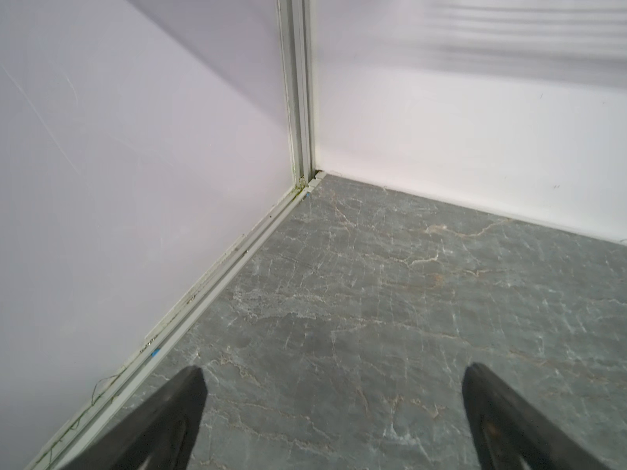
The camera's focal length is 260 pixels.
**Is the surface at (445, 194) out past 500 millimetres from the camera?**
No

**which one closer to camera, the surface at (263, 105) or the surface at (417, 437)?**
The surface at (417, 437)

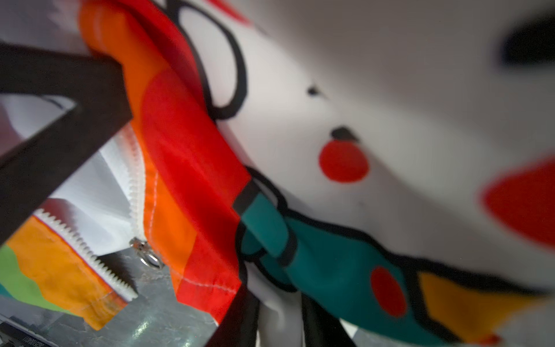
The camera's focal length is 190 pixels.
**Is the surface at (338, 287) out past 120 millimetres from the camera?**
No

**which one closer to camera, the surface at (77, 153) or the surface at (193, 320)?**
The surface at (77, 153)

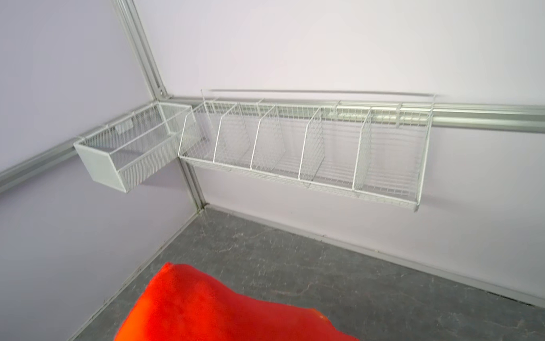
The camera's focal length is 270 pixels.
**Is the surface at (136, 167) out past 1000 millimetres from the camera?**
No

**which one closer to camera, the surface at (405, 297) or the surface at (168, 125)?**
The surface at (405, 297)

